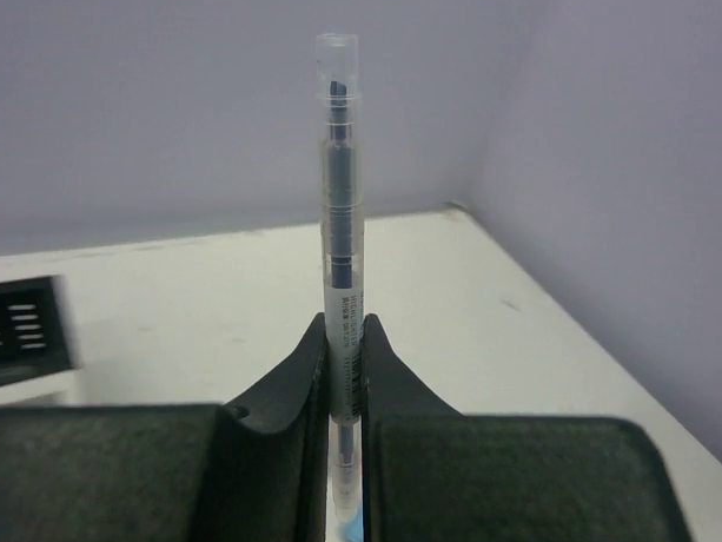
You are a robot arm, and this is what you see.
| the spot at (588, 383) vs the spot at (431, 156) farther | spot at (431, 156) |
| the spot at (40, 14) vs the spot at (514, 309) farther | spot at (514, 309) |
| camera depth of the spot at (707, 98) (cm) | 60.4 |
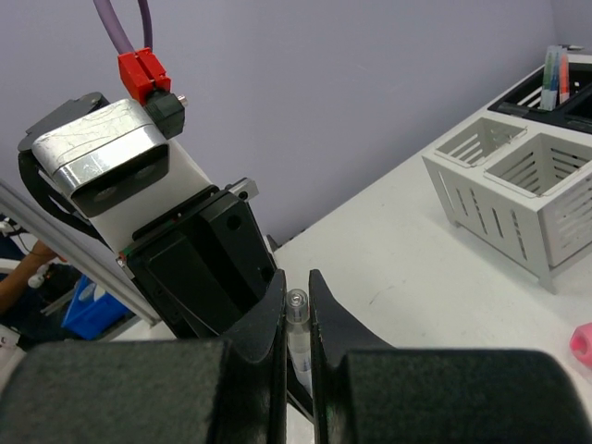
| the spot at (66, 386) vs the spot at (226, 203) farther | spot at (226, 203) |
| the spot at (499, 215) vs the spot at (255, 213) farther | spot at (255, 213) |
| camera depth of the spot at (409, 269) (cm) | 52.9 |
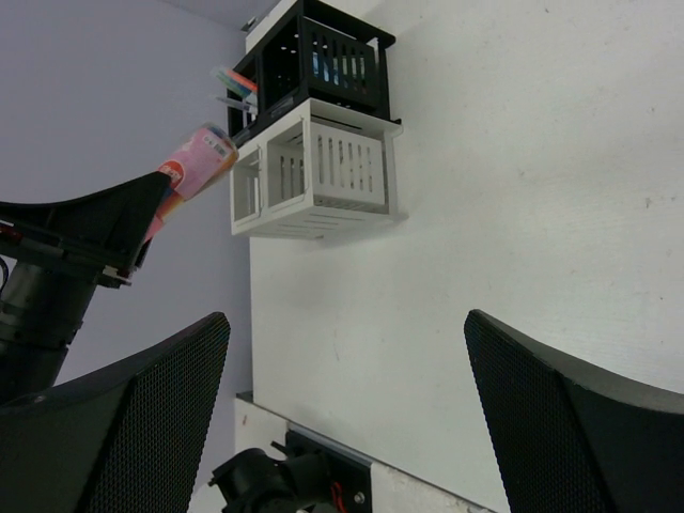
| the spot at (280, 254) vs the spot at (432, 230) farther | spot at (280, 254) |
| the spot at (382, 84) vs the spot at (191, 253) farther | spot at (191, 253) |
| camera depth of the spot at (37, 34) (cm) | 64.2 |
